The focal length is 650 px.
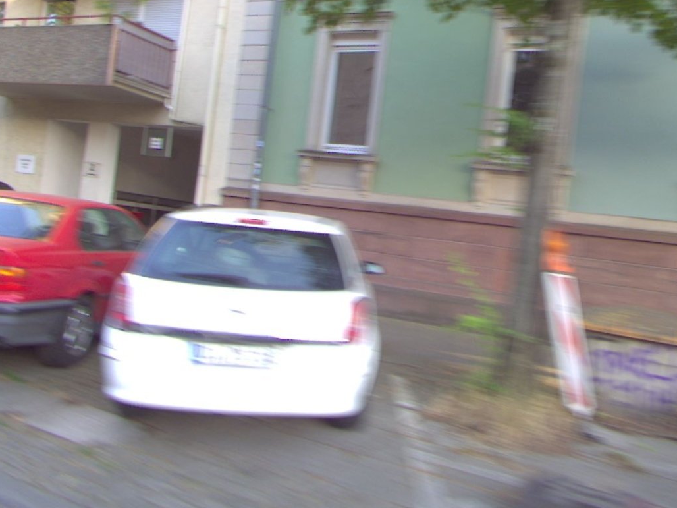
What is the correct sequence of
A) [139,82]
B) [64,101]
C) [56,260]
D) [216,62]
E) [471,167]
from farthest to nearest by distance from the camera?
[64,101], [139,82], [216,62], [471,167], [56,260]

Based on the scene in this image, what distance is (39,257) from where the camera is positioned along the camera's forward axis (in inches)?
211

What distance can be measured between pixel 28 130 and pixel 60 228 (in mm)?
11166

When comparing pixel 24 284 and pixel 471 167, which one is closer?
pixel 24 284

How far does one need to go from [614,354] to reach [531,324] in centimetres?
87

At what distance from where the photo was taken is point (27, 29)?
1352 centimetres

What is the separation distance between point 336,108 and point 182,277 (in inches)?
349

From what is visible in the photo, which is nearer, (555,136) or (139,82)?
(555,136)

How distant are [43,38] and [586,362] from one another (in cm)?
1192

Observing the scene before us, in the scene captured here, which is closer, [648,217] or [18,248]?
[18,248]

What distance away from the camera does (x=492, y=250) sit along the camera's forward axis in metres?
9.87

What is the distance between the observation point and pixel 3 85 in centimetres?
1428

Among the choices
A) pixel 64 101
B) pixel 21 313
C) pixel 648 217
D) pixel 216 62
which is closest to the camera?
pixel 21 313

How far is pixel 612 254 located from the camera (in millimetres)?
8868

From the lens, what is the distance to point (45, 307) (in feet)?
17.6

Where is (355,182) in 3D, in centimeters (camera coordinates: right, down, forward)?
(33, -120, 1132)

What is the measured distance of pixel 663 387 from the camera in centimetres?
519

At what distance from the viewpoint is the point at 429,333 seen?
946 centimetres

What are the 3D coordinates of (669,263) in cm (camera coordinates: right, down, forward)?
(458, 14, 847)

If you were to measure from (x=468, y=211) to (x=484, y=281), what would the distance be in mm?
1093

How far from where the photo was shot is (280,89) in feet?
40.1

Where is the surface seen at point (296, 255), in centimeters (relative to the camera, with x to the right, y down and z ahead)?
(-25, 1, 417)

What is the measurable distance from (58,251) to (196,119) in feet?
26.1
